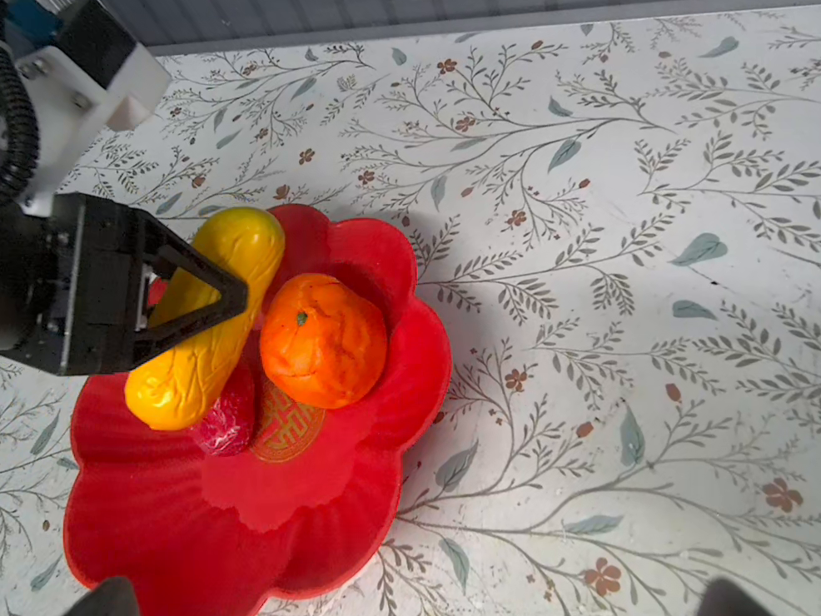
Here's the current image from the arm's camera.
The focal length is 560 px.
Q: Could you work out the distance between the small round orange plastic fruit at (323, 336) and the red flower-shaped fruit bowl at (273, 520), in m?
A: 0.112
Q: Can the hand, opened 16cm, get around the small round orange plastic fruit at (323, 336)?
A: Yep.
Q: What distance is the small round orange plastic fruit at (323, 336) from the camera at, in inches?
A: 12.2
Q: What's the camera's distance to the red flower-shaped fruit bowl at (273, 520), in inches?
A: 13.2
